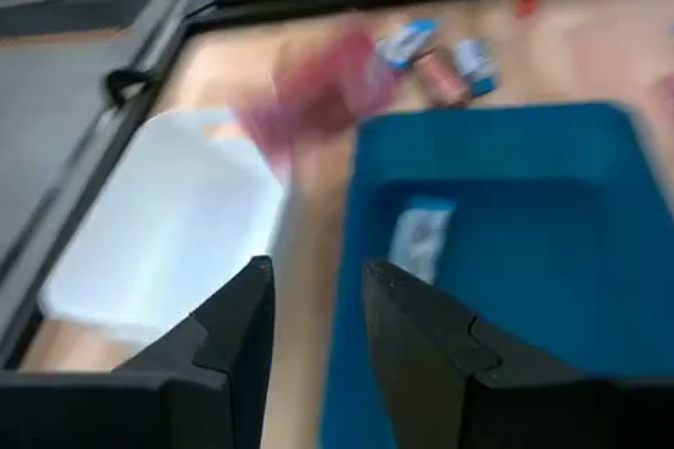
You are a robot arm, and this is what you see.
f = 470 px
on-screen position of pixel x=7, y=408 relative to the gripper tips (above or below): Below.
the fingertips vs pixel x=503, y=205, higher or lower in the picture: Lower.
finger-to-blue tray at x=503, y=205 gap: 11.8 inches.
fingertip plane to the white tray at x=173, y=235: 10.9 inches.
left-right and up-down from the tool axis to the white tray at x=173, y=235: 4.0 inches left; 4.7 inches down.
